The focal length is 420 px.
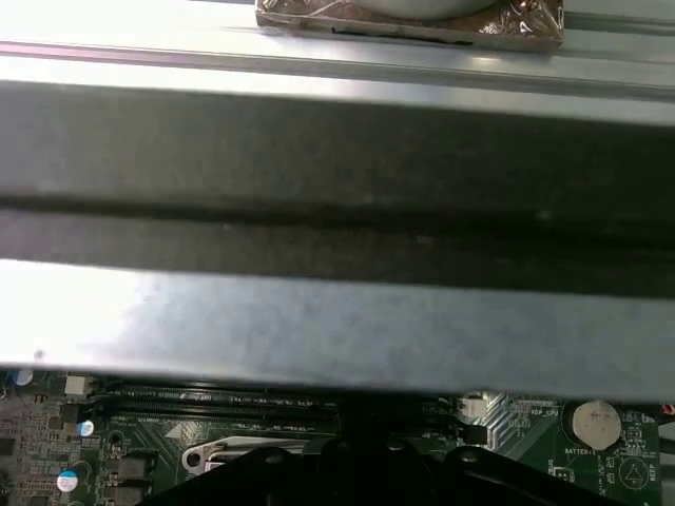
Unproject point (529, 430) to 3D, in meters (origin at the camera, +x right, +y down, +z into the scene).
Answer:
(0.080, 0.071, 0.170)

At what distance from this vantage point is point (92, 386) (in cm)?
15.4

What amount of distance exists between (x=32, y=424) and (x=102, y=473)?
0.035 m

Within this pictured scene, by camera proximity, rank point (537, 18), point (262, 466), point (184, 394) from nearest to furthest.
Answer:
point (262, 466) → point (184, 394) → point (537, 18)

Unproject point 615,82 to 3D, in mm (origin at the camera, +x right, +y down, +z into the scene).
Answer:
(149, -93, 220)

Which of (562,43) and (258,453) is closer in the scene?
(258,453)

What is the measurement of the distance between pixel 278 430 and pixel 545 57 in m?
0.228

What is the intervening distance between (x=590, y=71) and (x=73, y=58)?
27.0 cm

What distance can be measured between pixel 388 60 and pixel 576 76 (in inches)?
3.95

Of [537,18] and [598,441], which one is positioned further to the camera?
[537,18]

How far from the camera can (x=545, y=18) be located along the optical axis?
214 millimetres

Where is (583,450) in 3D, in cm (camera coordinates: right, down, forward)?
(10.2, 7.9, 17.0)

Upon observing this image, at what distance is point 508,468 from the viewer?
0.100 metres

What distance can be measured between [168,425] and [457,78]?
213 millimetres

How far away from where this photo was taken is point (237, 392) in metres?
0.163

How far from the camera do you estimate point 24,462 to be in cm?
16.2

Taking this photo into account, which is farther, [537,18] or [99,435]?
[537,18]

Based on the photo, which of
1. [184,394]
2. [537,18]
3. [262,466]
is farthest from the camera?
[537,18]

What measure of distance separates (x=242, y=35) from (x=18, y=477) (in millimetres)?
221

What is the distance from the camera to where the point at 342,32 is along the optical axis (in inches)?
8.50

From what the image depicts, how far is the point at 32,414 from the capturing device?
6.49 inches

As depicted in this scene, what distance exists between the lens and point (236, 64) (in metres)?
0.215

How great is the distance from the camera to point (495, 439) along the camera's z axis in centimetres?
16.7
